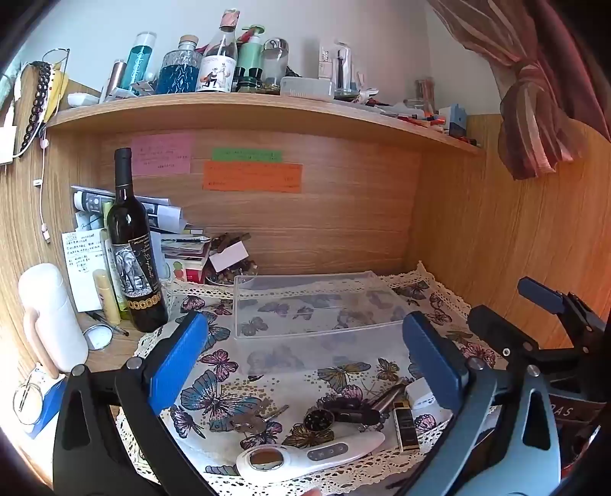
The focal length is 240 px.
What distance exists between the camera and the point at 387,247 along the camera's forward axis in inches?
23.70

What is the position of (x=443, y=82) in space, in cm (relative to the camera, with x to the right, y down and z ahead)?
(36.1, -43.2, 42.6)

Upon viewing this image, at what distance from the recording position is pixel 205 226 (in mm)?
467

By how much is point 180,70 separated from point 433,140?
1.290 feet

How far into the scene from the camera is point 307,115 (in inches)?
10.87

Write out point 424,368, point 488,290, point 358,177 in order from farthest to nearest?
point 358,177
point 488,290
point 424,368

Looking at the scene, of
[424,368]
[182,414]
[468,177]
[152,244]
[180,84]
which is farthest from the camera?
[468,177]

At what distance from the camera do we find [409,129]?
11.16 inches

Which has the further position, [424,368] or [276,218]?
[276,218]

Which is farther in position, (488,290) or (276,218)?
(276,218)

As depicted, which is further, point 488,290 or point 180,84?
point 488,290

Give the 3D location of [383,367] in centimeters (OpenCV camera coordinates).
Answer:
(11.3, 17.7, 29.7)

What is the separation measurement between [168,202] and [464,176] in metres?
0.566

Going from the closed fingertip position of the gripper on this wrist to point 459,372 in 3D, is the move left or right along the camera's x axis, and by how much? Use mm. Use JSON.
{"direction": "right", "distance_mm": 51}

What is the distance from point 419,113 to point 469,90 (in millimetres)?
238

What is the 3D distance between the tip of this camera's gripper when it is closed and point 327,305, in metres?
0.330

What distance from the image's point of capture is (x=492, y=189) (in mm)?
334

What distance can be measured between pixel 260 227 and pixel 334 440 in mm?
422

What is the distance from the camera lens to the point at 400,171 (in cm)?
53.7

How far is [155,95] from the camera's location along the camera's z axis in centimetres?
18.7

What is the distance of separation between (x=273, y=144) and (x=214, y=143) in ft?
0.393

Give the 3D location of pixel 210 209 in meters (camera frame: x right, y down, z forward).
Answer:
(-0.199, -0.078, 0.458)

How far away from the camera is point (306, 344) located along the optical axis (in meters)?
0.264

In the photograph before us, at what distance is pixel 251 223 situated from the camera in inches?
19.35

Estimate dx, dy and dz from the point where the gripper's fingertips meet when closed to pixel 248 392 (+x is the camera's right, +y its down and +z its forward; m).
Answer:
(-0.070, 0.142, 0.108)

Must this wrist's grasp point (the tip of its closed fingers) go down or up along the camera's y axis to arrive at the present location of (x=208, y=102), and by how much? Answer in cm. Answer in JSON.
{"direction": "up", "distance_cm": 19.8}

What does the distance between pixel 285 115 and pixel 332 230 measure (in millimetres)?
314
